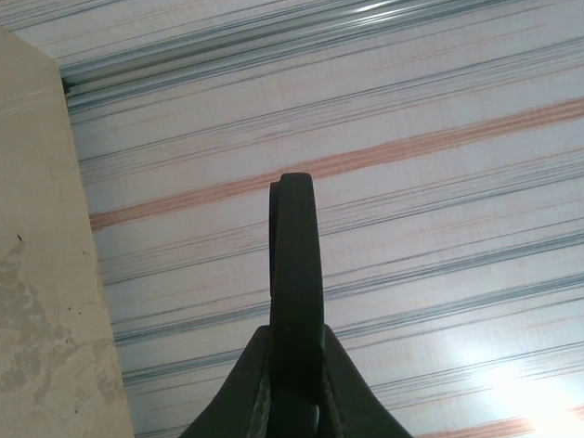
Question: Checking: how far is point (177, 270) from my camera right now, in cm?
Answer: 66.6 centimeters

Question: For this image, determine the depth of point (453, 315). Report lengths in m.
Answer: 0.651 meters

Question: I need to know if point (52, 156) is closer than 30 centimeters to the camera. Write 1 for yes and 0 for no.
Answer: 0

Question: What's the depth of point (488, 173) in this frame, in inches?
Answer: 25.7 inches

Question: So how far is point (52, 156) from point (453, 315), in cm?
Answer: 71.8 centimeters

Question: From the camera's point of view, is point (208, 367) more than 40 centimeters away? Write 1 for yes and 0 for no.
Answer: 1

